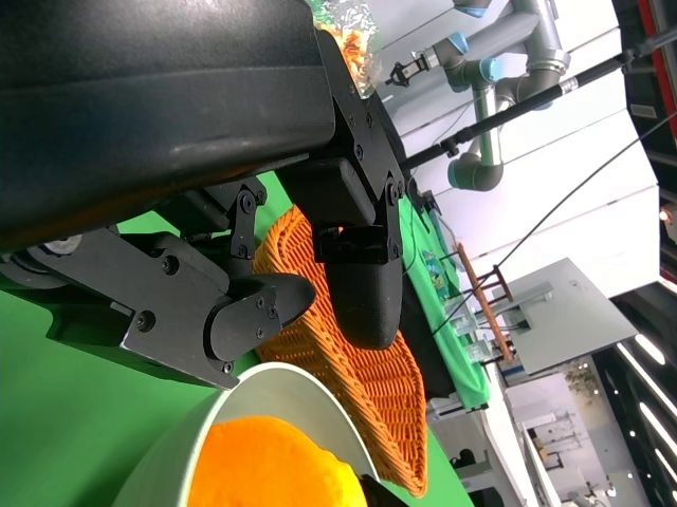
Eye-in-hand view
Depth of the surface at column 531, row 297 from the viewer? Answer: 1.570 m
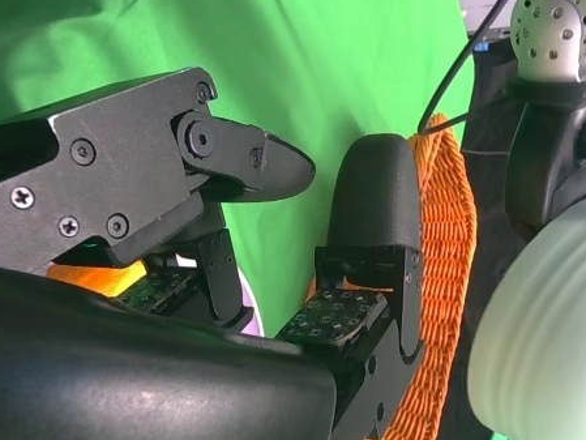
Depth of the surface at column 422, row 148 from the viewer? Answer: 0.416 m
